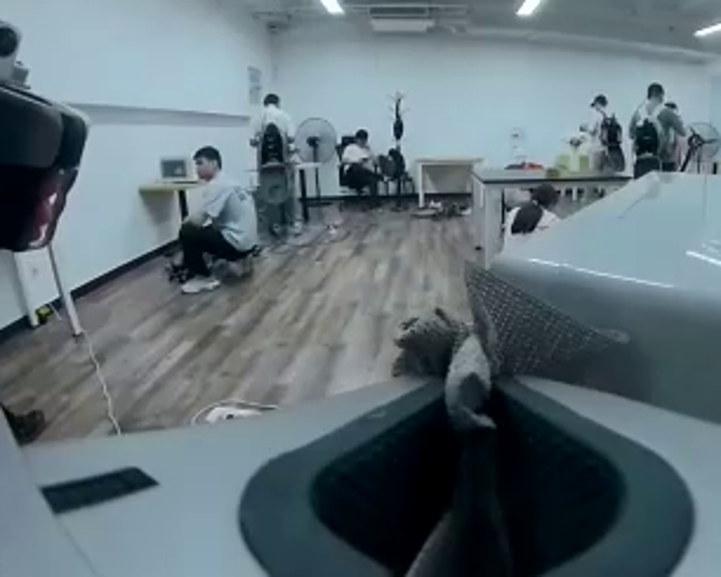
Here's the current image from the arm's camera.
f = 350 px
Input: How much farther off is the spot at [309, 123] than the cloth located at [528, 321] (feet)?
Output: 16.9
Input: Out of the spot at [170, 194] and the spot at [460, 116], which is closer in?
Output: spot at [170, 194]
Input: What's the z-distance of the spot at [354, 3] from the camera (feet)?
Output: 13.8
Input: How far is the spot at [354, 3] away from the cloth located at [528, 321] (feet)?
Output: 18.8
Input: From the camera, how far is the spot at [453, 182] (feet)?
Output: 16.7
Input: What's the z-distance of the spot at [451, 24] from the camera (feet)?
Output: 13.8
